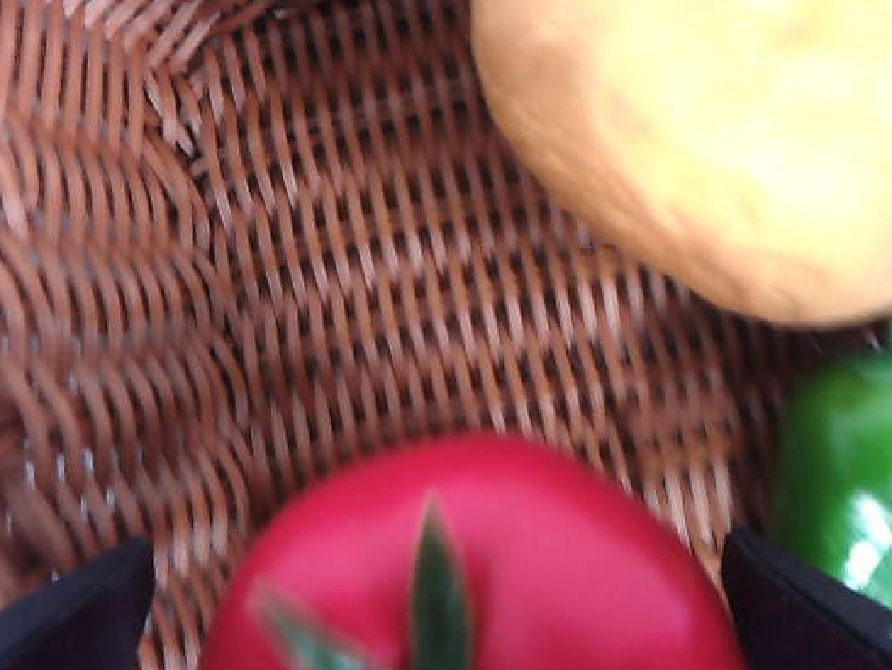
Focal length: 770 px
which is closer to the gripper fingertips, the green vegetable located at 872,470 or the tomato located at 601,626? The tomato.
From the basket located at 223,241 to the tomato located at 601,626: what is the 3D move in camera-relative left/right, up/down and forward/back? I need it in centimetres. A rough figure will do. Right: 7 centimetres; down: 6 centimetres; back: 7 centimetres.
